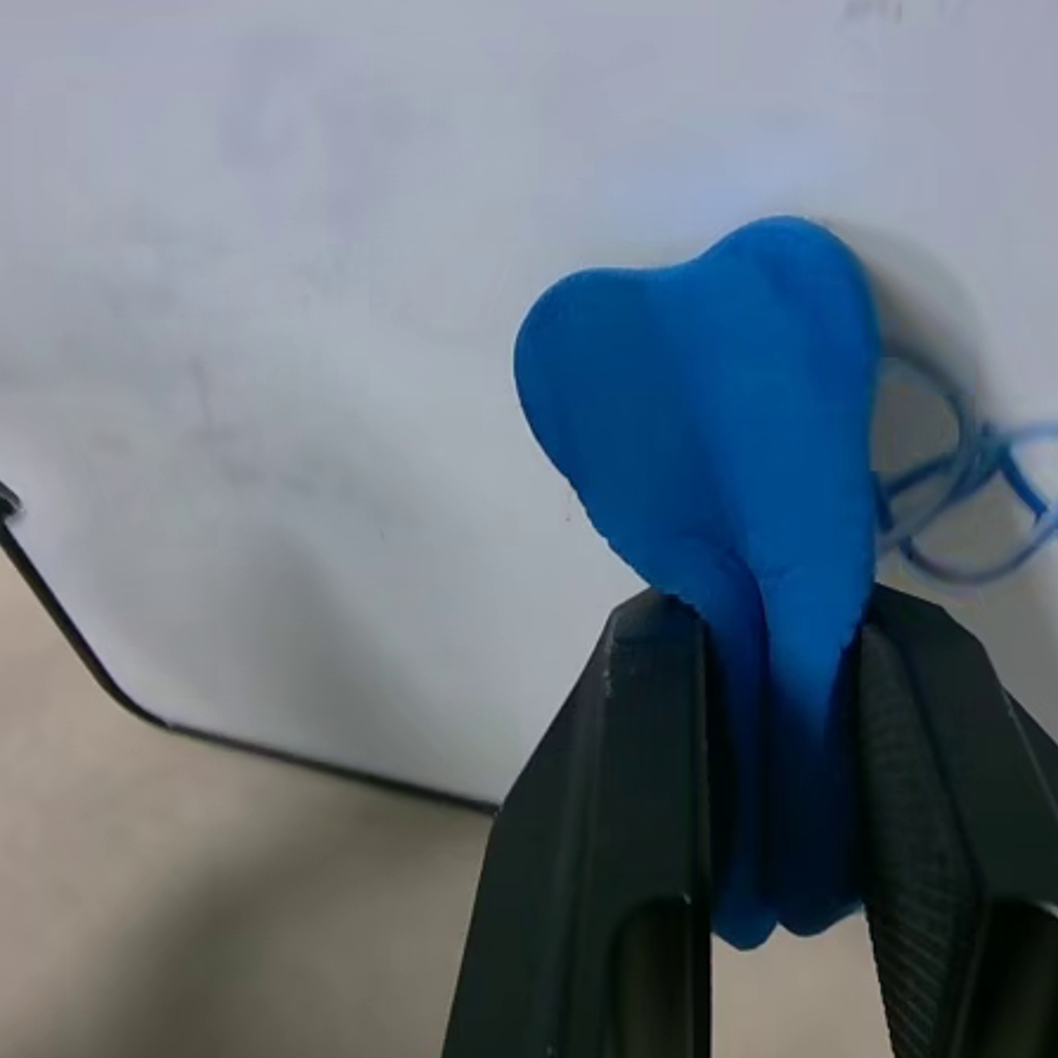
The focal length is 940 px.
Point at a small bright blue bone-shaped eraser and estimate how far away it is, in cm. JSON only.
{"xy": [697, 391], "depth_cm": 9.0}
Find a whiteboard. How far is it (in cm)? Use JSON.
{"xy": [254, 190], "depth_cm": 11.2}
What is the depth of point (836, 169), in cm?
9.4
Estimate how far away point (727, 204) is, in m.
0.099
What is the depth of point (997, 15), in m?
0.079
